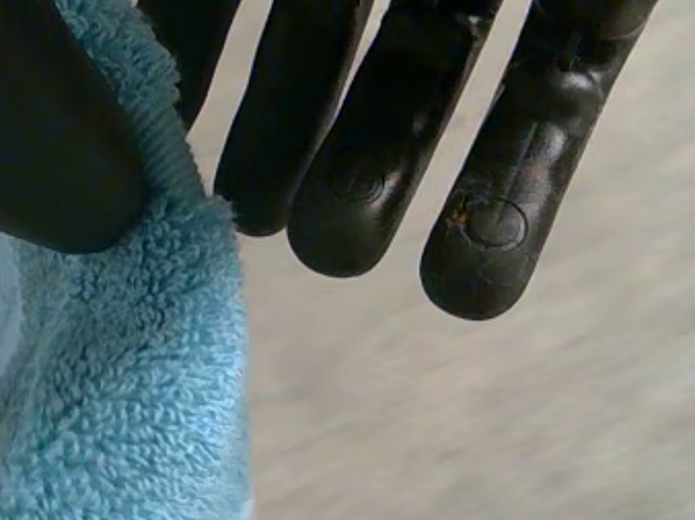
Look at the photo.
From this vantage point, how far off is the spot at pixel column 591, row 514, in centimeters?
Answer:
63.7 cm
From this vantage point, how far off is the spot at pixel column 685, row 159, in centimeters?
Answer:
64.0 cm
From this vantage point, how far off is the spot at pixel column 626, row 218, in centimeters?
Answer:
63.4 cm
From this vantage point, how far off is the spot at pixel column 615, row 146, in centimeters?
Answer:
63.0 cm
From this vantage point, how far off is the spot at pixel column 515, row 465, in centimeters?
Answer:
62.4 cm
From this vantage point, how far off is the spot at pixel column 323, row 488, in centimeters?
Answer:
59.6 cm
